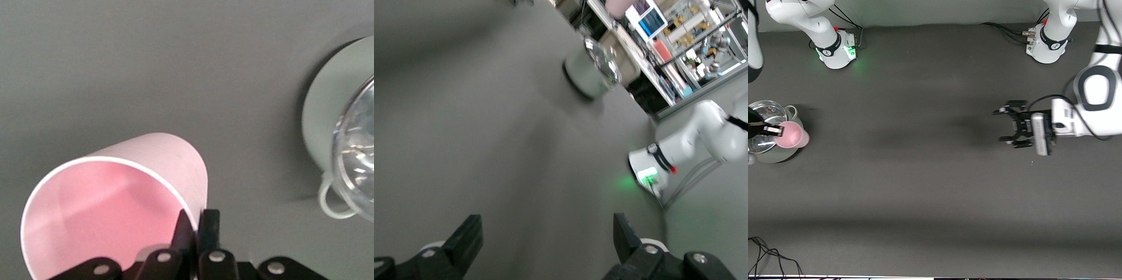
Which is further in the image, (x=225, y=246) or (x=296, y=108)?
(x=225, y=246)

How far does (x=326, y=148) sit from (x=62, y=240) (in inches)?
14.78

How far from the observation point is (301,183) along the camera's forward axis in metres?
0.61

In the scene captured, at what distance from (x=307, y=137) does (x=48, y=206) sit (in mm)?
432

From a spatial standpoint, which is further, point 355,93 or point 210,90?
point 210,90

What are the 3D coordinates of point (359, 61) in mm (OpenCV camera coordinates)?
(225, -102, 443)

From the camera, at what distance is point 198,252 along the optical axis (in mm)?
133

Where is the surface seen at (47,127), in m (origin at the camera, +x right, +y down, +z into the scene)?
(-0.208, -0.019, 0.555)

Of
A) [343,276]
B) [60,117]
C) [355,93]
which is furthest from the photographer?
[343,276]

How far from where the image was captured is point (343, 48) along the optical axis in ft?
1.70

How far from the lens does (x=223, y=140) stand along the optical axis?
1.885 ft

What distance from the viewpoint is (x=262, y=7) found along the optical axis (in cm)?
49.1

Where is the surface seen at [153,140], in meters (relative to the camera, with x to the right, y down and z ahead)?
(-0.018, 0.000, 0.204)

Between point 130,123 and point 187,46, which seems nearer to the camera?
point 187,46

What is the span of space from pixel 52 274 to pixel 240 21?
0.43 meters

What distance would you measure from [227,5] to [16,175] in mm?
416

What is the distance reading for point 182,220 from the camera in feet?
0.51

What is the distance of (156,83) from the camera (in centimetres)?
53.2

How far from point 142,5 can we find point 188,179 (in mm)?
384

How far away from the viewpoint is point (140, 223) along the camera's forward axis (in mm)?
227

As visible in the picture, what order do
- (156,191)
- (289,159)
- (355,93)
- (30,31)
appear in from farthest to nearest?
(289,159)
(30,31)
(355,93)
(156,191)

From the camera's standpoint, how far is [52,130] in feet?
1.83

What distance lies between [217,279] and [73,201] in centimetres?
10.2
